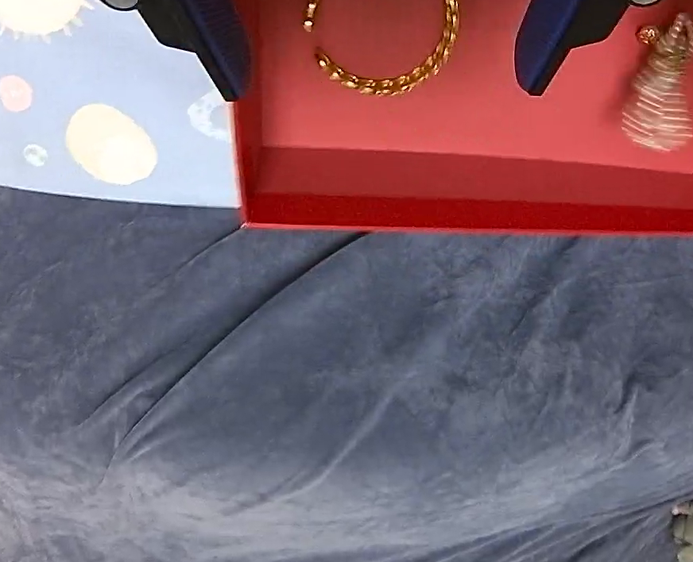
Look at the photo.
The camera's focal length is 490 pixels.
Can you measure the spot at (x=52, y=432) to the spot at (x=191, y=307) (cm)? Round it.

Roughly 26 centimetres

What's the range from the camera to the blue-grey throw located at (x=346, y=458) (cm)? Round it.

Roughly 56 centimetres

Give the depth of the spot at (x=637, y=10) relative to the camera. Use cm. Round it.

Roughly 15 centimetres

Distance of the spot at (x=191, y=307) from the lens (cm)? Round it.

Roughly 62 centimetres

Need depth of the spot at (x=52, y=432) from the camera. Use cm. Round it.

Roughly 54 centimetres

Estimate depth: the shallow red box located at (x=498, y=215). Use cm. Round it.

Roughly 18 centimetres

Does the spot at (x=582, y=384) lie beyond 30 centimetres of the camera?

Yes

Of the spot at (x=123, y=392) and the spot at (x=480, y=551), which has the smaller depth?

The spot at (x=123, y=392)

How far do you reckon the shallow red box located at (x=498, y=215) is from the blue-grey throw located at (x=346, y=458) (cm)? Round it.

Roughly 45 centimetres

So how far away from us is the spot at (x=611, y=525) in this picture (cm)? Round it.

Roughly 84 centimetres

